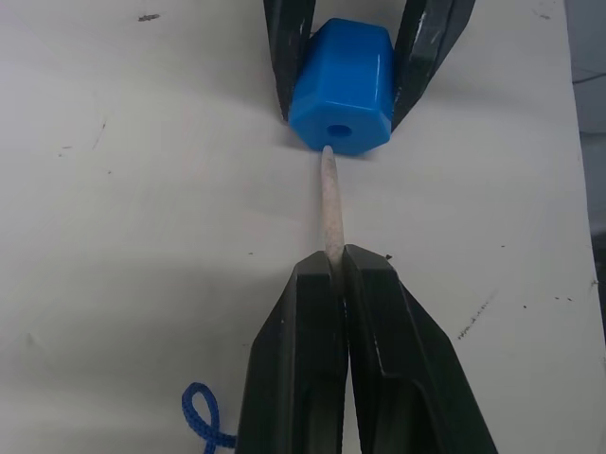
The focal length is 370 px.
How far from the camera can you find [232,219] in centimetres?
11.4

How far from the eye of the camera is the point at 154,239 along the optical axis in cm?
11.1

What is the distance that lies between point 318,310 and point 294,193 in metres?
0.057

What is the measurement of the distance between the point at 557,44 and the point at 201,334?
6.76 inches

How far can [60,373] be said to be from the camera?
9.9 centimetres

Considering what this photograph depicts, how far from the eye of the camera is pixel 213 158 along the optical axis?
120 millimetres

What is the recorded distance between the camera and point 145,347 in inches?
3.97

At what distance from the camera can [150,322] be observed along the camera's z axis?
0.338 ft

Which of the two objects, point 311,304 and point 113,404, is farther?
point 113,404

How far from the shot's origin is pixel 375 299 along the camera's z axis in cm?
6.9

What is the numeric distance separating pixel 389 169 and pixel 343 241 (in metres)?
0.032

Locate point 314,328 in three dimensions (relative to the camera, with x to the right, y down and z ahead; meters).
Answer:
(0.002, 0.017, 0.063)

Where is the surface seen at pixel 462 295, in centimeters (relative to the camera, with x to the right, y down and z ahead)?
(4.9, 2.1, 11.3)

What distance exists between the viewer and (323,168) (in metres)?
0.119

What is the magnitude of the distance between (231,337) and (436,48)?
97mm

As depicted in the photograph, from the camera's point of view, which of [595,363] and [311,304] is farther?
[595,363]

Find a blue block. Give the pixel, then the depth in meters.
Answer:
(340,87), 0.102 meters

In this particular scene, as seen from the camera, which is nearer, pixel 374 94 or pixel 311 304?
pixel 311 304

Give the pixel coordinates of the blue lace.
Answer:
[199, 412]
